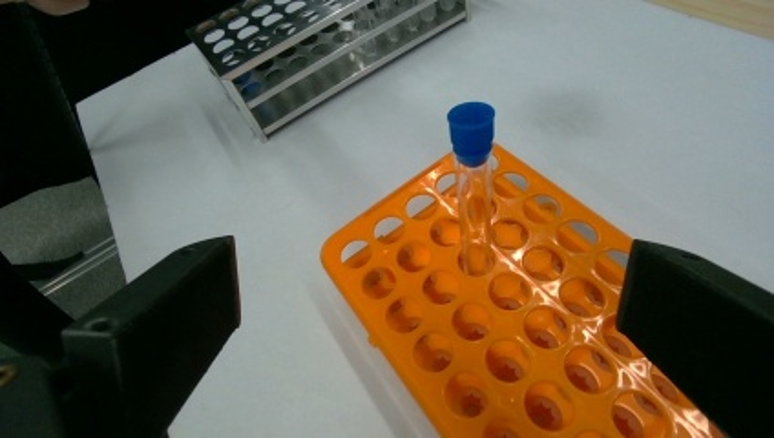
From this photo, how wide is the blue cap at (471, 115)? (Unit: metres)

0.014 metres

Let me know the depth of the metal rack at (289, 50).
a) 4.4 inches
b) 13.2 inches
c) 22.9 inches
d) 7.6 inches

b

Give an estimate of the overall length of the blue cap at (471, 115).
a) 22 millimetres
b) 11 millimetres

a

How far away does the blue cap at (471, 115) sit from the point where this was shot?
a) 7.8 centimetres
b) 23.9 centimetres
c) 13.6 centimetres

c

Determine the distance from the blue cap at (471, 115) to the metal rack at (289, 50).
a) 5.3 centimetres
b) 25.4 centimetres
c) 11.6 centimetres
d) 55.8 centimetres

b

